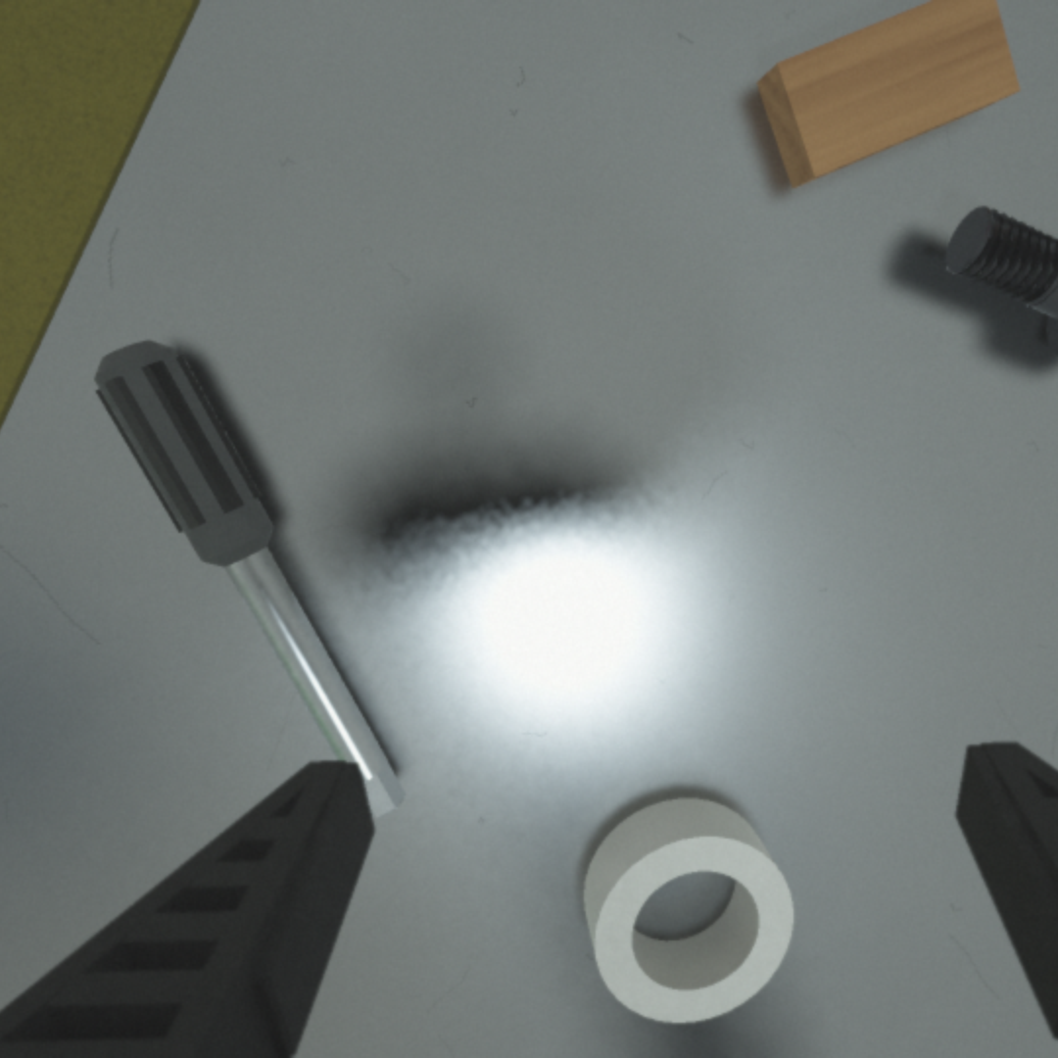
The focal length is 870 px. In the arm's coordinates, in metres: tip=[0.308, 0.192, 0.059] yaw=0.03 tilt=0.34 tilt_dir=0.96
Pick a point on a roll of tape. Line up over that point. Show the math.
Roll of tape: at (700, 959)
Spot straight below the gripper: (561, 576)
Gap right in the image ≈ 0.029 m
Gap up in the image ≈ -0.102 m
Image right, in the arm's axes = (cos(yaw), sin(yaw)) = (cos(0.03), sin(0.03)) = (1.000, 0.030)
Image up, in the arm's axes = (-sin(yaw), cos(yaw)) = (-0.030, 1.000)
Move = gap right * image right + gap up * image up = 0.029 * (1.000, 0.030) + (-0.102) * (-0.030, 1.000) = (0.032, -0.101) m
Goal = tip + move = (0.308, 0.192) + (0.032, -0.101) = (0.340, 0.091) m
Length of the move = sqrt(0.032^2 + (-0.101)^2) = 0.106 m
Lined up already (within 0.02 m)? 0.106 >= 0.02, so no
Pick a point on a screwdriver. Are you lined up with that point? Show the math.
Screwdriver: at (232, 535)
Spot straight below the gripper: (561, 576)
Gap right in the image ≈ -0.068 m
Gap up in the image ≈ 0.018 m
Image right, in the arm's axes = (cos(yaw), sin(yaw)) = (cos(0.03), sin(0.03)) = (1.000, 0.030)
Image up, in the arm's axes = (-sin(yaw), cos(yaw)) = (-0.030, 1.000)
Move = gap right * image right + gap up * image up = -0.068 * (1.000, 0.030) + 0.018 * (-0.030, 1.000) = (-0.069, 0.016) m
Goal = tip + move = (0.308, 0.192) + (-0.069, 0.016) = (0.239, 0.208) m
Length of the move = sqrt((-0.069)^2 + 0.016^2) = 0.071 m
Lined up (within 0.02 m)? 0.071 >= 0.02, so no
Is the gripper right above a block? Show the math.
Block: at (886, 85)
Spot straight below the gripper: (561, 576)
Gap right in the image ≈ 0.074 m
Gap up in the image ≈ 0.107 m
Image right, in the arm's axes = (cos(yaw), sin(yaw)) = (cos(0.03), sin(0.03)) = (1.000, 0.030)
Image up, in the arm's axes = (-sin(yaw), cos(yaw)) = (-0.030, 1.000)
Move = gap right * image right + gap up * image up = 0.074 * (1.000, 0.030) + 0.107 * (-0.030, 1.000) = (0.071, 0.109) m
Goal = tip + move = (0.308, 0.192) + (0.071, 0.109) = (0.379, 0.301) m
Length of the move = sqrt(0.071^2 + 0.109^2) = 0.130 m
Lined up (within 0.02 m)? 0.130 >= 0.02, so no
